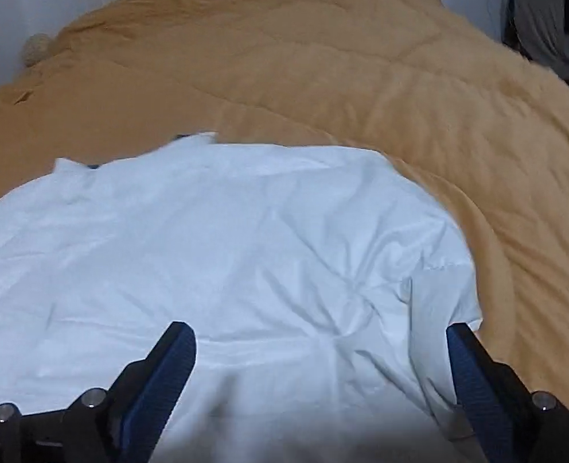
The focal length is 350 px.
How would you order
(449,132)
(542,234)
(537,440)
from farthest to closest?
(449,132)
(542,234)
(537,440)

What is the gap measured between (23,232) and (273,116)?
0.368 meters

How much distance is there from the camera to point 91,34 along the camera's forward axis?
3.449 feet

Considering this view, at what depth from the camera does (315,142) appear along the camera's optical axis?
431mm

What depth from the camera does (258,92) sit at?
56.1 cm

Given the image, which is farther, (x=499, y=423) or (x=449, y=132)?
(x=449, y=132)

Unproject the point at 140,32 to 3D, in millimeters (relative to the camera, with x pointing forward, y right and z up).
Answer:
(1001, -506, 671)

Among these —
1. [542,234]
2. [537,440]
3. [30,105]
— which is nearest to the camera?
[537,440]

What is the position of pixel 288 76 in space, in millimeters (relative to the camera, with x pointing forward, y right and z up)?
(588, 4, 275)

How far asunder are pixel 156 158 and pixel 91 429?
237mm

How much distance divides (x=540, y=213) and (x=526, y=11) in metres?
1.379

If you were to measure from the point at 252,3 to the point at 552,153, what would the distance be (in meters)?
1.048

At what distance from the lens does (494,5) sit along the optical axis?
1.353 meters

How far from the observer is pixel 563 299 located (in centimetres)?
24.1

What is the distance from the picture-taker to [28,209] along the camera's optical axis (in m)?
0.257

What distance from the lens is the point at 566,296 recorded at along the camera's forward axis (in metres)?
0.241

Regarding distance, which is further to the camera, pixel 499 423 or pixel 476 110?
pixel 476 110

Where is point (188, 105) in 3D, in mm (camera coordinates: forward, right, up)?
(565, -167, 213)

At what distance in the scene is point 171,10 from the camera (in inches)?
42.33

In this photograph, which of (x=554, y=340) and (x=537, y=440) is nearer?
(x=537, y=440)

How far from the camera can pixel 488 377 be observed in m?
0.076

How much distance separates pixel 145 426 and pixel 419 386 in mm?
137

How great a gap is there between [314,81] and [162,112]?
26.6 cm
